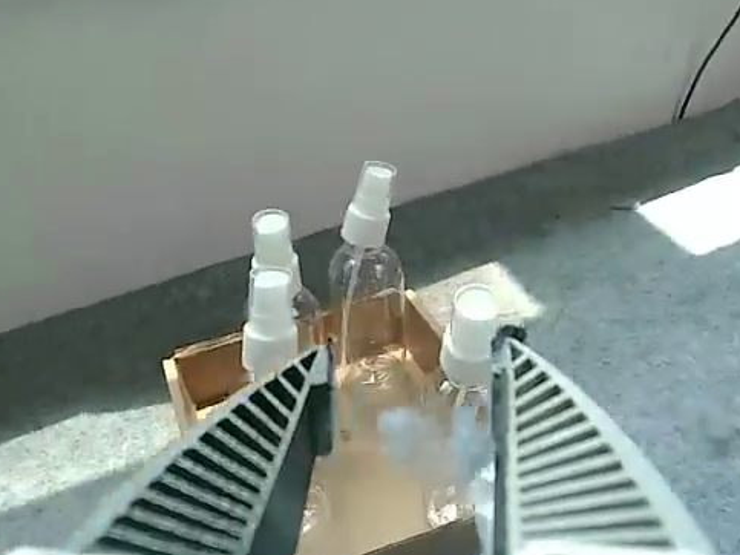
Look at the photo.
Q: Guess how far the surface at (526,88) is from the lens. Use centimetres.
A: 58.2
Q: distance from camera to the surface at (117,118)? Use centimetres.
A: 43.4
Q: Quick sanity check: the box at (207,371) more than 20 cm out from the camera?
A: Yes
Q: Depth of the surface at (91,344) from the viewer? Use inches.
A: 18.1
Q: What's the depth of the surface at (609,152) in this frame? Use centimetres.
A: 64.2
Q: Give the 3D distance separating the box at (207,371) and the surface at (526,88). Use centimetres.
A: 35.9
